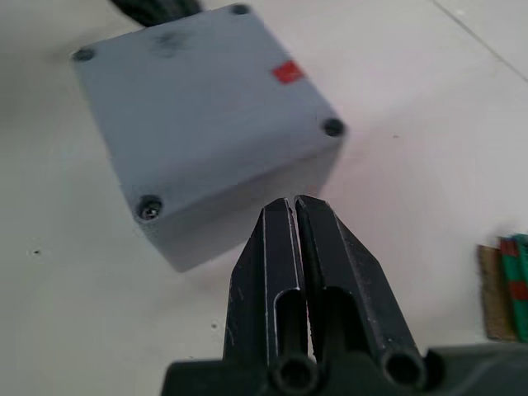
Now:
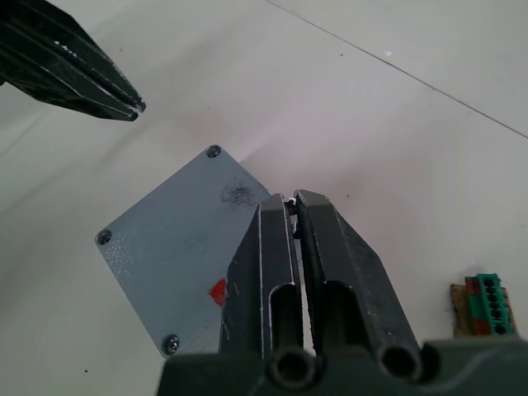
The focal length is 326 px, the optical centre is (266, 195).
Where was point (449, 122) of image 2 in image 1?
[511, 91]
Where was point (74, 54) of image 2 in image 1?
out of view
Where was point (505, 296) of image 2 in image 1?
out of view
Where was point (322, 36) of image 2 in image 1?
out of view
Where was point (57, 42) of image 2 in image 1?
out of view
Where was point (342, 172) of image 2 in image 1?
[392, 108]
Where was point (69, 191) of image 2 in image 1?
[51, 38]
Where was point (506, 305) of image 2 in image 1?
out of view
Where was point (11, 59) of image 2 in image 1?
out of view
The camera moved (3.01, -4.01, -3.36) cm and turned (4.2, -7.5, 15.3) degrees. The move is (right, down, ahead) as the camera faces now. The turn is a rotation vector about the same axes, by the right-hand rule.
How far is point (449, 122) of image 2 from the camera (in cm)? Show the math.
Same point in image 1: (511, 91)
Lens distortion: small
With the camera's turn undone = (511, 91) rotated by (-4.2, 7.5, -15.3) degrees = (538, 36)
Shift in x = 538 - 449 = 89 px
Pixels from centre = 538 - 266 = 272 px
Depth = (focal length · move right - pixels from centre · move ahead) / shift = (326 · 3.01 - 272 · (-3.36)) / 89 = (981.26 - (-913.92)) / 89 = 1895.18 / 89 = 21.3 cm
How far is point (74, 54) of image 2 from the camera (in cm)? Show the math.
Same point in image 1: out of view, so can't triangulate
Depth by eye ≈ 11.4 cm
